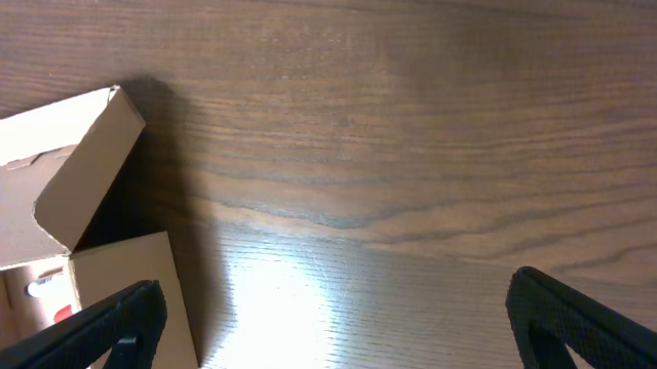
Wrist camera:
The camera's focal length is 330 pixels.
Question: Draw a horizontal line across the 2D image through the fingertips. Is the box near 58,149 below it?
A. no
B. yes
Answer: A

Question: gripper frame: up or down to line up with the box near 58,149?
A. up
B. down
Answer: B

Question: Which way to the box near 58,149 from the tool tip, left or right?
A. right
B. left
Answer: B

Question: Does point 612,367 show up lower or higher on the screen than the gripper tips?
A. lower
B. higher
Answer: A

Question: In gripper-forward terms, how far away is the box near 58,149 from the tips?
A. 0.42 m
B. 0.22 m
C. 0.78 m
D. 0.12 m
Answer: B

